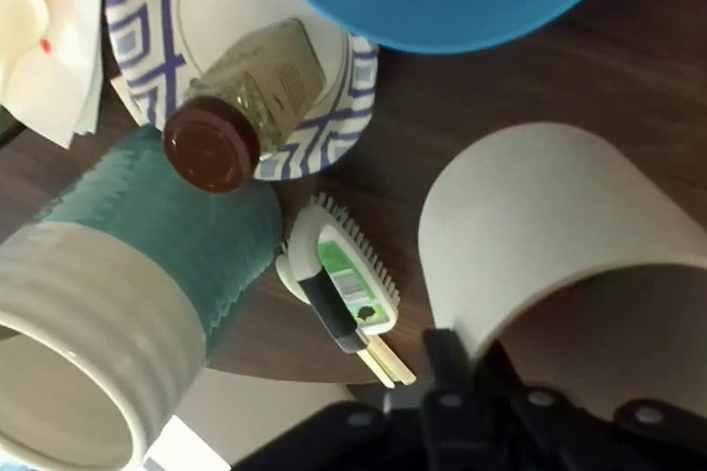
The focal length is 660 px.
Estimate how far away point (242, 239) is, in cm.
41.6
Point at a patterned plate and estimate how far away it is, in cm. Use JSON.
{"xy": [147, 48], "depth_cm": 37.4}
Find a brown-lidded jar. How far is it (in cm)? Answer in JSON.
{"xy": [256, 98], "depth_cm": 31.8}
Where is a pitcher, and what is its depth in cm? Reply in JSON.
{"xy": [528, 212], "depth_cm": 16.6}
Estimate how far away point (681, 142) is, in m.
0.35
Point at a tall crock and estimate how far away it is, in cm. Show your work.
Position in the image: (125, 276)
Opposite edges: (9, 237), (205, 364)
Apparent size = sqrt((205 - 9)^2 + (364 - 237)^2) = 234 px
Physical size ≈ 12.3 cm
Depth = focal length * physical size / apparent size = 660 * 12.3 / 234 = 34.7 cm
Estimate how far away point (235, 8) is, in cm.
37.0
